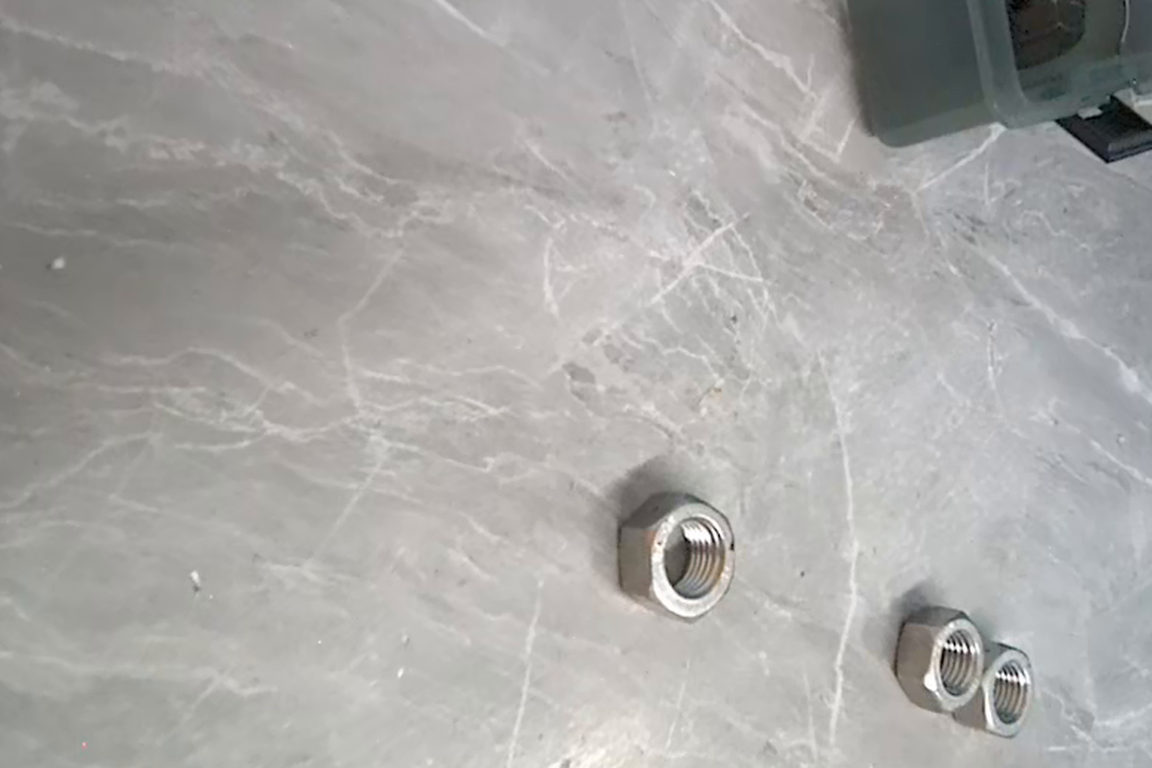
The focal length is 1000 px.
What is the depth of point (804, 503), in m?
0.254
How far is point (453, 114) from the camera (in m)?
0.200
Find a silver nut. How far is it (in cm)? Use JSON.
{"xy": [680, 539], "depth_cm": 22.6}
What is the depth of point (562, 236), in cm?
21.4
